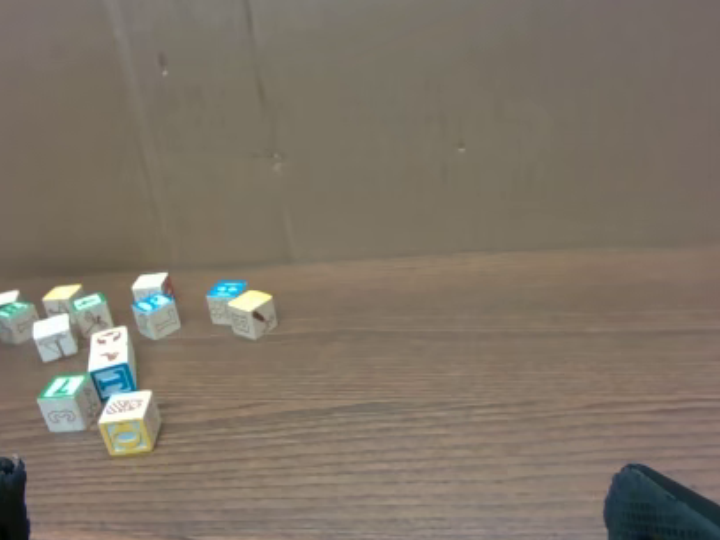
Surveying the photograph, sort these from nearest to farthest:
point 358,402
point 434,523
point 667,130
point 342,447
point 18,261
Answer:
point 434,523 → point 342,447 → point 358,402 → point 667,130 → point 18,261

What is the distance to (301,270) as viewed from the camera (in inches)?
24.91

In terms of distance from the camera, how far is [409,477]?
0.340 meters

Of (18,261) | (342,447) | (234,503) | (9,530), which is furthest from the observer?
(18,261)

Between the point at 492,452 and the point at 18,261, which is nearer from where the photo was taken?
the point at 492,452

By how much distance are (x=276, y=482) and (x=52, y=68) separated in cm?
50.5

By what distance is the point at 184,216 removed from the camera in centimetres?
64.7

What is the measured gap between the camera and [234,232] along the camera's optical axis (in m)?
0.648

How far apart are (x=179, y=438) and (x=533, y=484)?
0.765 ft

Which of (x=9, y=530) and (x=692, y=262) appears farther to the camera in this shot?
(x=692, y=262)

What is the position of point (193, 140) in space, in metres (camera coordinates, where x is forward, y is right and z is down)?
(0.607, -0.178, -0.138)

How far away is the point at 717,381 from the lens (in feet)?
1.285

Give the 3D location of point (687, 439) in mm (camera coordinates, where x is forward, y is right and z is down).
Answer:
(345, 193, 101)

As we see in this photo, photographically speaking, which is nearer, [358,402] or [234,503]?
[234,503]

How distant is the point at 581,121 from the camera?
0.555 meters

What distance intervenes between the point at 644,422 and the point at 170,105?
516 millimetres

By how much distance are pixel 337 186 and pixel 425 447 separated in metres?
0.325

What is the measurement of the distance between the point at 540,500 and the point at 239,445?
0.624 ft

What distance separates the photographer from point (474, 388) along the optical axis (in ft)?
1.348

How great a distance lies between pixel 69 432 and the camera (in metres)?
0.408

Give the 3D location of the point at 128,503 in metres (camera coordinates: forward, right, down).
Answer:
(0.341, -0.142, 0.143)

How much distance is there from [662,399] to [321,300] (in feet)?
0.989

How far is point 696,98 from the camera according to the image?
536 mm
